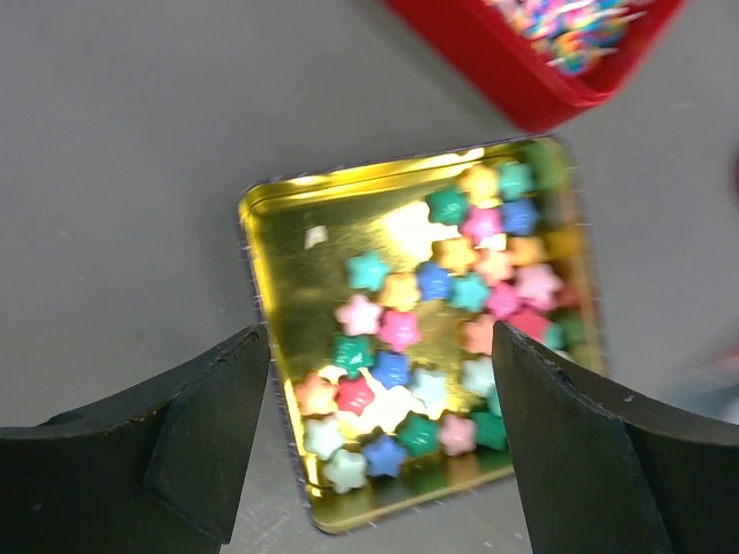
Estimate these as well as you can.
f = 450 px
Operator: What depth does the camera see pixel (361, 473) at?
Robot: 251 millimetres
Operator: Pixel (372, 298) from pixel (325, 89), distance?
Robot: 124 millimetres
Operator: Of pixel (372, 298) and pixel (652, 431), which one is farther from the camera?
Robot: Pixel (372, 298)
Operator: distance camera pixel (617, 435)
Robot: 69 millimetres
Operator: What depth does the camera see pixel (14, 206) at?
Robot: 232 millimetres
Operator: Depth estimate for pixel (304, 161), please.
Robot: 259 millimetres
Operator: distance from camera to pixel (325, 89)?
Robot: 261 millimetres
